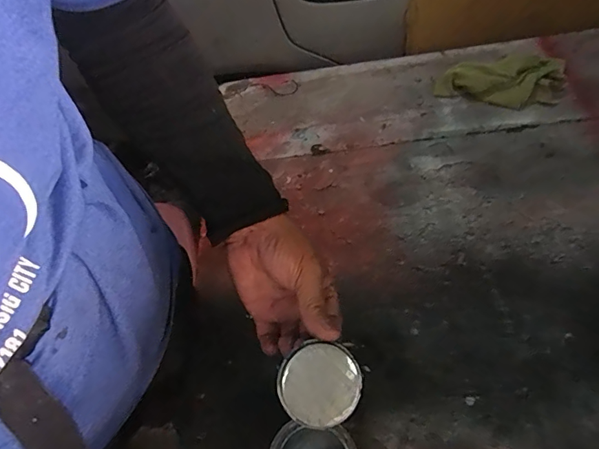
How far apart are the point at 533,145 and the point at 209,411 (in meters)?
0.535

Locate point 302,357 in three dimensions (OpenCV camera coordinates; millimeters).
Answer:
(3, 97, 320)

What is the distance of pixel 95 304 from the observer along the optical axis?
0.305 m

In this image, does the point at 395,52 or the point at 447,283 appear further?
the point at 395,52

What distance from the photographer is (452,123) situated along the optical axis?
2.067 feet

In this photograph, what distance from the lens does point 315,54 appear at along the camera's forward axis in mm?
793

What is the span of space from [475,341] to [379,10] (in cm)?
57.6

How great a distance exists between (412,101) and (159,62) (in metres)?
0.443

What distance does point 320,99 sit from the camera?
27.70 inches

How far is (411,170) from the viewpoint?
0.597m

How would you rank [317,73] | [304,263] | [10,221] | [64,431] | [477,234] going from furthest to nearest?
1. [317,73]
2. [477,234]
3. [304,263]
4. [64,431]
5. [10,221]

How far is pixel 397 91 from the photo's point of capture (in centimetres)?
68.7

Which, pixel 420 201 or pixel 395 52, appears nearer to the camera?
pixel 420 201

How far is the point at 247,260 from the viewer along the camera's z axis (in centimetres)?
36.4

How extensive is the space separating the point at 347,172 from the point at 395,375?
27.8cm

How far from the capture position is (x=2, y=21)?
15.7 cm

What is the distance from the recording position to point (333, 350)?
12.79 inches

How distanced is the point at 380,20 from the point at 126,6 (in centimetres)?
55.1

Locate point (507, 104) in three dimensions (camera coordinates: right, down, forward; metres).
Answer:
(0.315, -0.182, 0.640)

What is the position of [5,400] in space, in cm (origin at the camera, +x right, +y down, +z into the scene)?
(-16.4, 9.8, 24.6)

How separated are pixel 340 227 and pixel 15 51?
42.9cm

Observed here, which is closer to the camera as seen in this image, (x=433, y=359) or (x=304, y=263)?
(x=304, y=263)

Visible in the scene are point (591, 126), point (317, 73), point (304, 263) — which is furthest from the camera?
point (317, 73)
